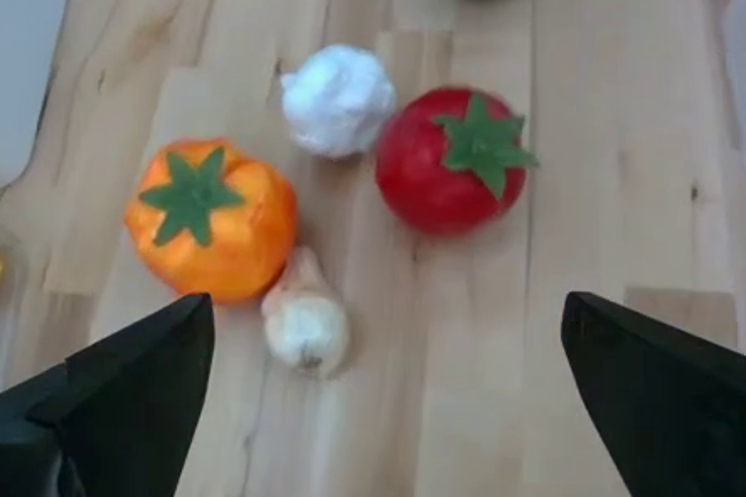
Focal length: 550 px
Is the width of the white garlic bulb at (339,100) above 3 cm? Yes
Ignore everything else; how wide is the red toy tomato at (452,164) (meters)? I'd estimate 0.065 m.
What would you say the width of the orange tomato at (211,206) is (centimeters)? I'd put it at 7.4 cm.
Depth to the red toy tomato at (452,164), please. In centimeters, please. About 21.9 cm.
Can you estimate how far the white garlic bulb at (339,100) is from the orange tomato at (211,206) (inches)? Best guess: 3.2 in.
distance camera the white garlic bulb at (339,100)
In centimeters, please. Roughly 26.3 cm.
